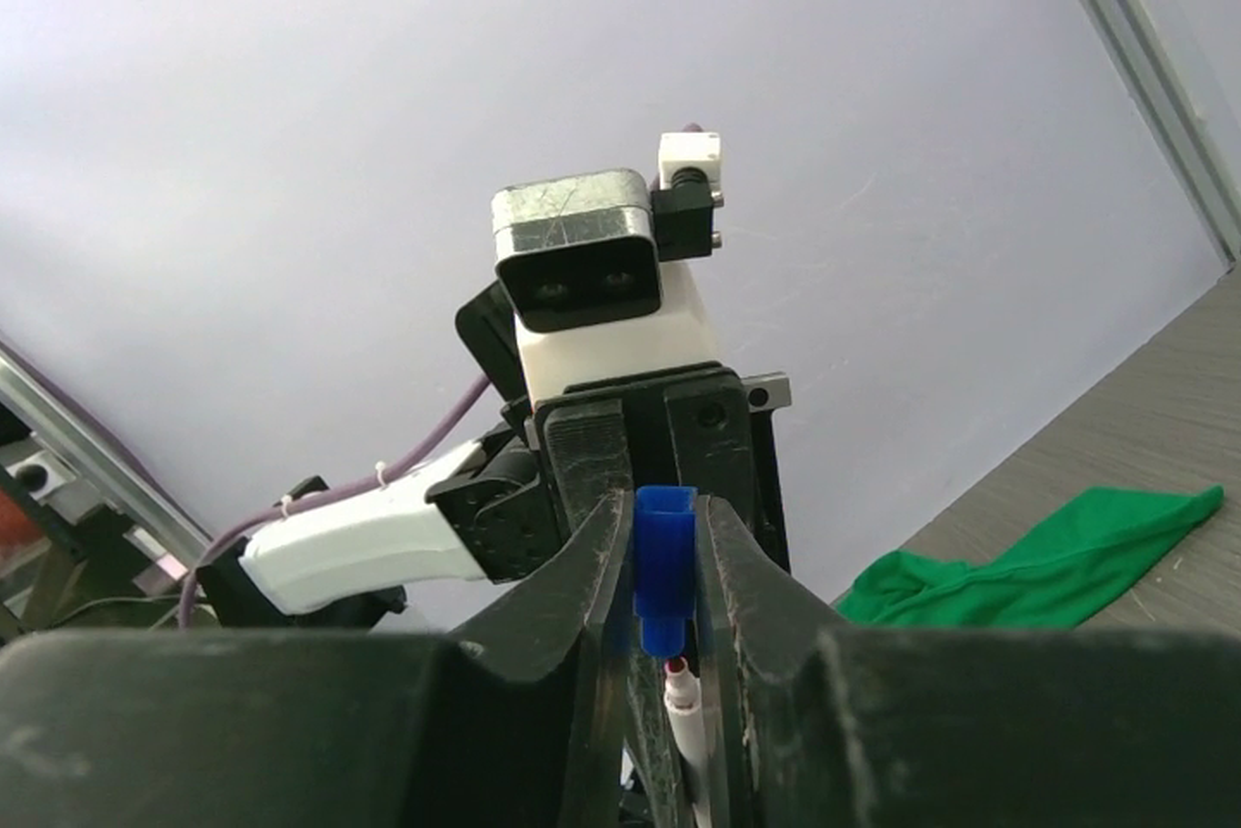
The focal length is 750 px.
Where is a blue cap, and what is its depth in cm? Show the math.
Location: (662, 539)
Edge pixels: (662, 658), (664, 487)
Span in the image = sqrt((664 - 662)^2 + (658 - 487)^2) = 171 px
Real span ≈ 3.1 cm
Distance = focal length * real span / span in the image = 750 * 3.1 / 171 = 13.6 cm
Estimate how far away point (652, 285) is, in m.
0.207
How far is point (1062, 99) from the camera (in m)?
0.752
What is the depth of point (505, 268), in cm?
19.0
